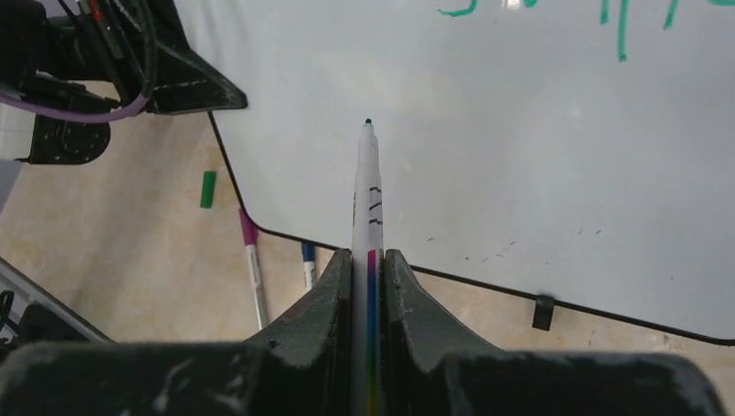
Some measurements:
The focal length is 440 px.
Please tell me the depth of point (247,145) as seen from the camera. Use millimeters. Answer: The camera is 392 millimeters from point (247,145).
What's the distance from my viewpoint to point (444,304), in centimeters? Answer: It's roughly 37.8 centimeters from the lens.
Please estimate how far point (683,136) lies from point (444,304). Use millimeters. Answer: That's roughly 222 millimeters.
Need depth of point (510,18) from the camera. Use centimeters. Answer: Approximately 22.9 centimeters.
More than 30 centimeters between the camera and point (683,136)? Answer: No
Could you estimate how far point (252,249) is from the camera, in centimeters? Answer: I'd estimate 45.3 centimeters.
